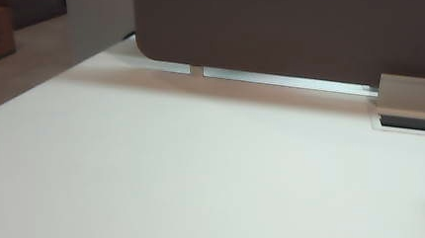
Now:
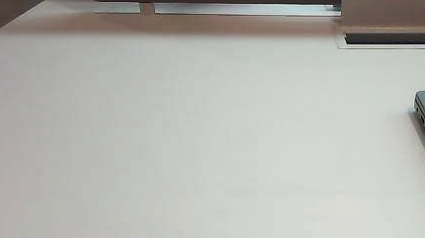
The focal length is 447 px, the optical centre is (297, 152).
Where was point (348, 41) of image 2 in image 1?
[382, 123]
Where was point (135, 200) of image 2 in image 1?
out of view
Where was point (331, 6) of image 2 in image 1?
[368, 86]
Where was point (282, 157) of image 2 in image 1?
[315, 235]
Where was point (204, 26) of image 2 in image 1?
[247, 93]
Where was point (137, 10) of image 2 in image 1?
[187, 71]
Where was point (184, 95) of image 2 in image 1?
[225, 160]
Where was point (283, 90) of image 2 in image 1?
[318, 165]
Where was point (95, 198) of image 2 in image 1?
out of view
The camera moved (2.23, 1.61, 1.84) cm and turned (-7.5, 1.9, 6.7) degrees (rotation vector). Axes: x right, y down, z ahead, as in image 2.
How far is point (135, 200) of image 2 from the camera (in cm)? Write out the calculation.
Match in image 1: out of view, so can't triangulate
Depth ≈ 35.0 cm
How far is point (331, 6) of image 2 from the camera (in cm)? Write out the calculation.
Match in image 1: (368, 86)
Lens distortion: small
With the camera's turn undone = (368, 86) rotated by (7.5, -1.9, -6.7) degrees = (343, 18)
Shift in x = 343 − 331 = 12 px
Pixels from centre = 343 − 297 = 46 px
Depth = (focal length × move right − pixels from centre × move ahead) ÷ shift = (447 × 2.23 − 46 × 1.84) ÷ 12 = (996.81 − 84.64) ÷ 12 = 912.17 ÷ 12 = 76.0 cm
